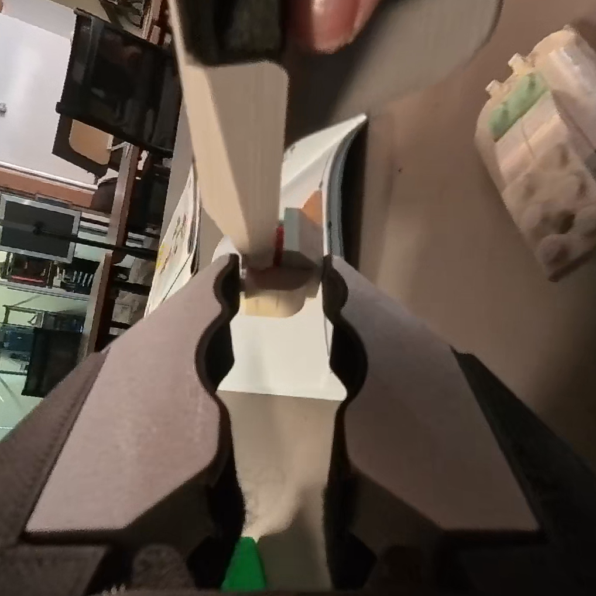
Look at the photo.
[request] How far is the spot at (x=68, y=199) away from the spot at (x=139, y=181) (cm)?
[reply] Straight line: 281.2 cm.
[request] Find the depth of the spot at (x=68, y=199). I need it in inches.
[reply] It's roughly 185.7 in from the lens.
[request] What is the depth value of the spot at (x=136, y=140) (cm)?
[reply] Estimated at 202.5 cm.
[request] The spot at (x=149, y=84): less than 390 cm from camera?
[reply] yes
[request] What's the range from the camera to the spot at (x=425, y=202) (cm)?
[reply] Estimated at 16.9 cm.
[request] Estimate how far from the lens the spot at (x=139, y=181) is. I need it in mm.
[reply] That's 2384 mm.
